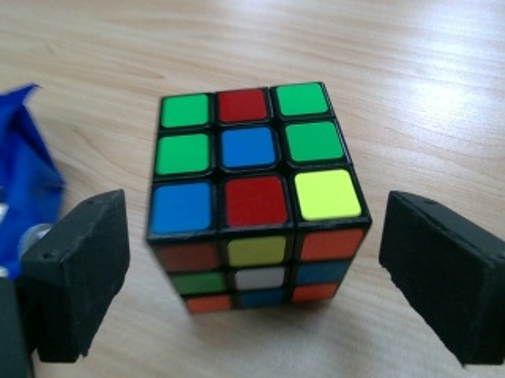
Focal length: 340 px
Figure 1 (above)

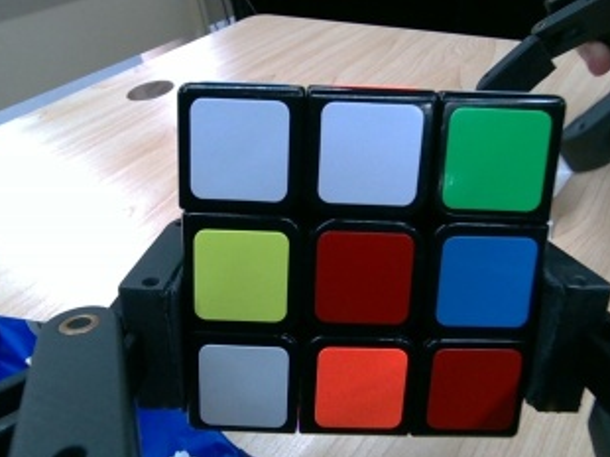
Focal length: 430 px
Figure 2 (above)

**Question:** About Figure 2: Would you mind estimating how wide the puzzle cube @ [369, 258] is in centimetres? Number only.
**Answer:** 5.9

